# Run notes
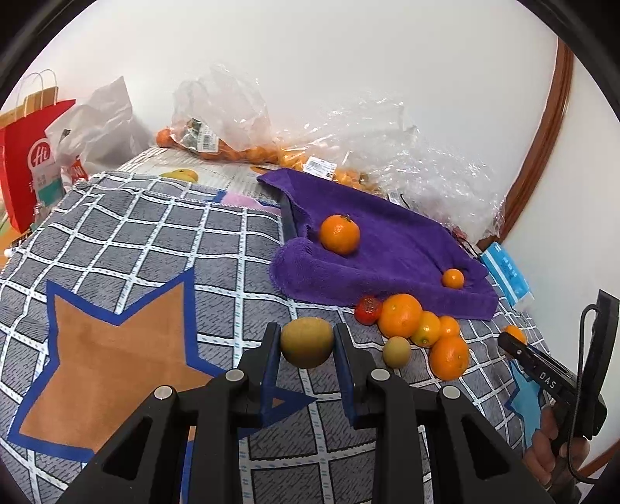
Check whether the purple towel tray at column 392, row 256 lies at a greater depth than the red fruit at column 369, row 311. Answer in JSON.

{"estimate": true}

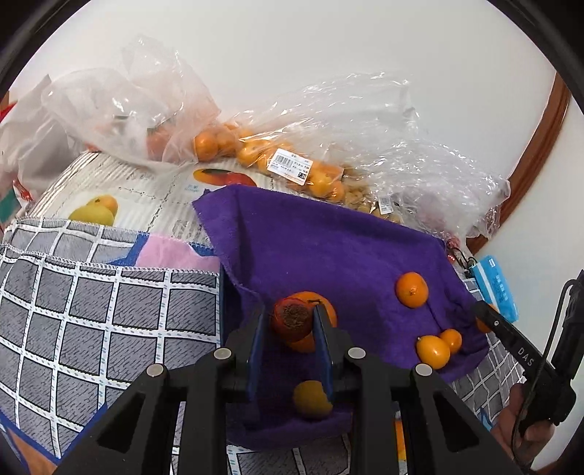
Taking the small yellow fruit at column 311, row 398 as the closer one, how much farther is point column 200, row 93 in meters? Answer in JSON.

{"estimate_m": 0.08}

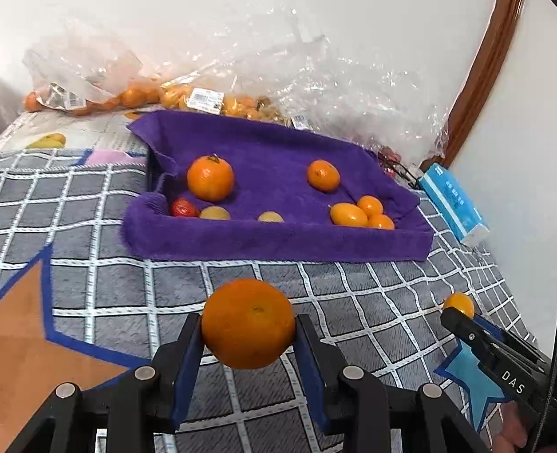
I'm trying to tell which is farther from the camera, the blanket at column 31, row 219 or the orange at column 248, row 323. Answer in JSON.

{"estimate": "blanket"}

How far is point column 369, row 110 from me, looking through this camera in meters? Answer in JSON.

{"estimate_m": 0.42}

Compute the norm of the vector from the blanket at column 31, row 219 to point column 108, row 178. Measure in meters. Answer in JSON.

{"estimate_m": 0.09}

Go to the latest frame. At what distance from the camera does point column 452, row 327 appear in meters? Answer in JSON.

{"estimate_m": 0.18}

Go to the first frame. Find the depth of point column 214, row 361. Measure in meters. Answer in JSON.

{"estimate_m": 0.13}

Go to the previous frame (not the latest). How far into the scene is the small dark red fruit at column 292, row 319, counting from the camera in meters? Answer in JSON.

{"estimate_m": 0.12}

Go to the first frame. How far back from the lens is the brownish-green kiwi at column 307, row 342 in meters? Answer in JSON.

{"estimate_m": 0.11}

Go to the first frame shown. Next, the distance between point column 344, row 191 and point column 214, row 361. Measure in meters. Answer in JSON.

{"estimate_m": 0.30}

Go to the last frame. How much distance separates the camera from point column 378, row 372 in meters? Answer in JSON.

{"estimate_m": 0.18}

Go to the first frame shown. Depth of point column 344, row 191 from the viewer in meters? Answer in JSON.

{"estimate_m": 0.35}

